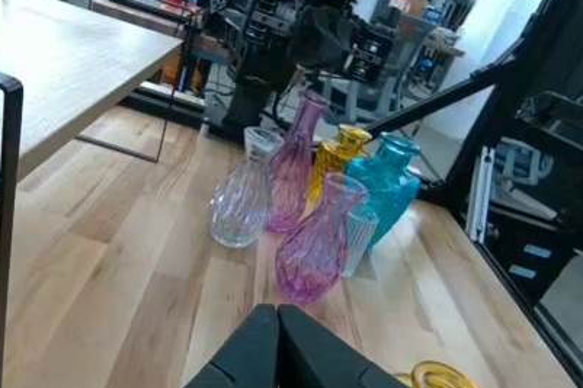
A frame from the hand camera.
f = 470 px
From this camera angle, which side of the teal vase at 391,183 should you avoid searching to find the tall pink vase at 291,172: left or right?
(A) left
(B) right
(B) right
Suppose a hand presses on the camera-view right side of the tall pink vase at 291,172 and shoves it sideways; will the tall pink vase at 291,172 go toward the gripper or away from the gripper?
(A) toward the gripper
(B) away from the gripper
(A) toward the gripper
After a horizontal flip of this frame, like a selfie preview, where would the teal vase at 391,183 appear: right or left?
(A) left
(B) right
(A) left
